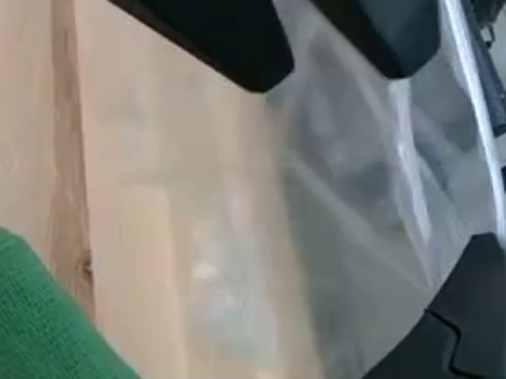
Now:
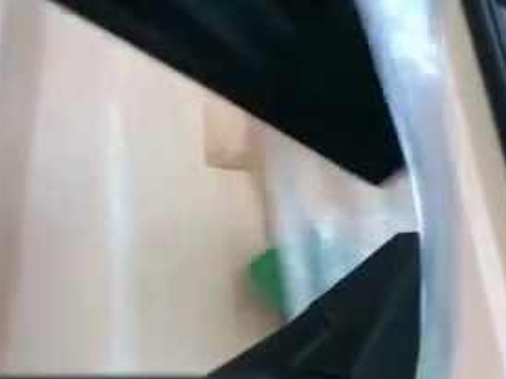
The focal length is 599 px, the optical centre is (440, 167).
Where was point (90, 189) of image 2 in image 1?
out of view
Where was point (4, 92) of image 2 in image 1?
out of view
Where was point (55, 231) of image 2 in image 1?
out of view
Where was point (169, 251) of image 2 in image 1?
out of view
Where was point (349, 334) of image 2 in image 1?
on the gripper
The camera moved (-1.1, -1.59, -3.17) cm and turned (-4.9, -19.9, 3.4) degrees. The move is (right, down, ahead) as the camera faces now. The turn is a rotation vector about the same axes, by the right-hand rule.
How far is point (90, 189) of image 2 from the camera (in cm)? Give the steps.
In image 1: out of view, so can't triangulate
Depth by eye: about 26.0 cm
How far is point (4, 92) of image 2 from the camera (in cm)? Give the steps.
In image 1: out of view, so can't triangulate
Depth by eye: about 25.5 cm
